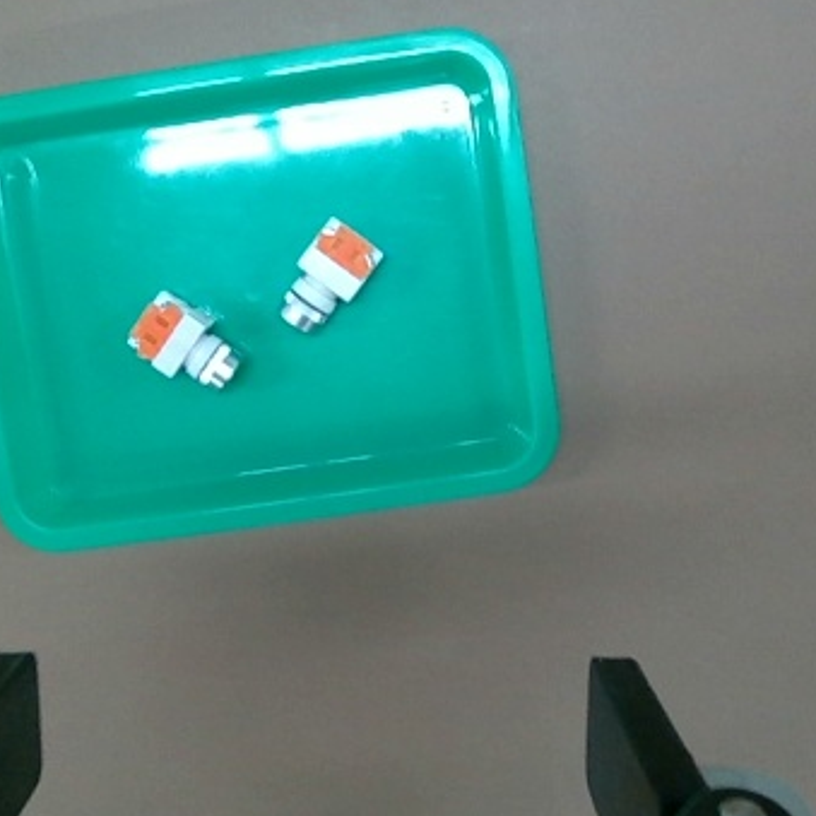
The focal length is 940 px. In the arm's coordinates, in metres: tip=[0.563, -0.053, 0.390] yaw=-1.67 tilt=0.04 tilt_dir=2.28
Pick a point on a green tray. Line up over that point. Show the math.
Green tray: at (92, 196)
Spot straight below the gripper: (376, 353)
Error right in the picture ≈ -0.167 m
Error up in the picture ≈ 0.098 m
Picture right, in the arm's axes = (cos(yaw), sin(yaw)) = (cos(-1.67), sin(-1.67)) = (-0.099, -0.995)
Picture up, in the arm's axes = (-sin(yaw), cos(yaw)) = (0.995, -0.099)
Move = error right * picture right + error up * picture up = -0.167 * (-0.099, -0.995) + 0.098 * (0.995, -0.099) = (0.114, 0.156) m
New position = tip + move = (0.563, -0.053) + (0.114, 0.156) = (0.677, 0.103) m
Distance to move = sqrt(0.114^2 + 0.156^2) = 0.193 m
Lined up already (within 0.02 m)? 0.193 >= 0.02, so no
